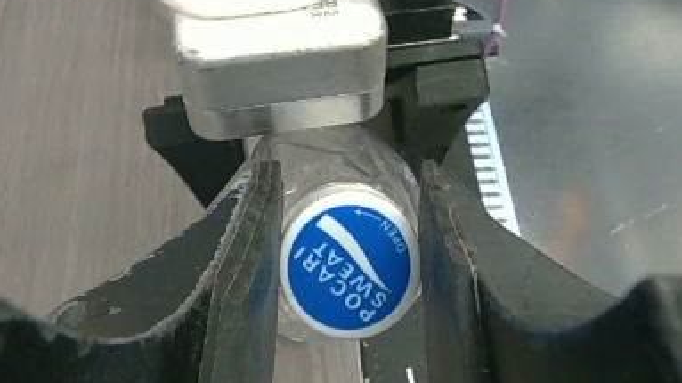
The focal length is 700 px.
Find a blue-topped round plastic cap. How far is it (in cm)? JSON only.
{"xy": [349, 255], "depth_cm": 11.1}
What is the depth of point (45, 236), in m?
0.500
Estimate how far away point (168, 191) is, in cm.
52.6
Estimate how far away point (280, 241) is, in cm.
9.7
